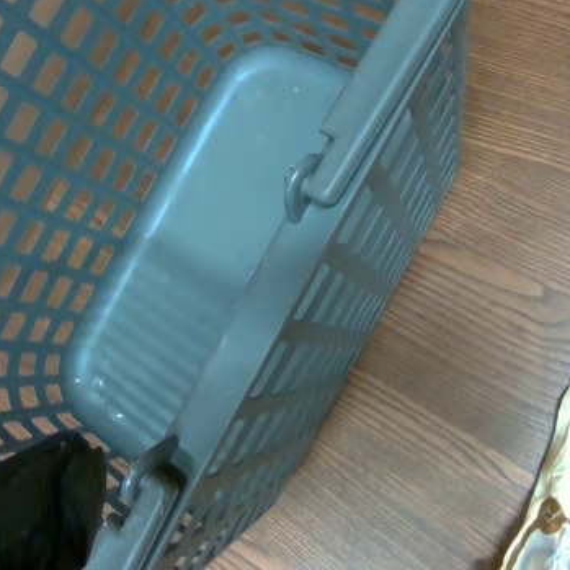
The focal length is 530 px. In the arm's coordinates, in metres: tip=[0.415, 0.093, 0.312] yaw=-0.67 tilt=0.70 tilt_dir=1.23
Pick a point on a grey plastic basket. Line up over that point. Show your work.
Grey plastic basket: at (113, 283)
Where the gripper would land: (457, 405)
Gap right in the image ≈ -0.293 m
Gap up in the image ≈ 0.099 m
Image right, in the arm's axes = (cos(yaw), sin(yaw)) = (cos(-0.67), sin(-0.67)) = (0.784, -0.621)
Image up, in the arm's axes = (-sin(yaw), cos(yaw)) = (0.621, 0.784)
Move = gap right * image right + gap up * image up = -0.293 * (0.784, -0.621) + 0.099 * (0.621, 0.784) = (-0.168, 0.260) m
New position = tip + move = (0.415, 0.093) + (-0.168, 0.260) = (0.247, 0.353) m
Length of the move = sqrt((-0.168)^2 + 0.260^2) = 0.310 m
Lined up before the move (within 0.02 m)? 0.310 >= 0.02, so no
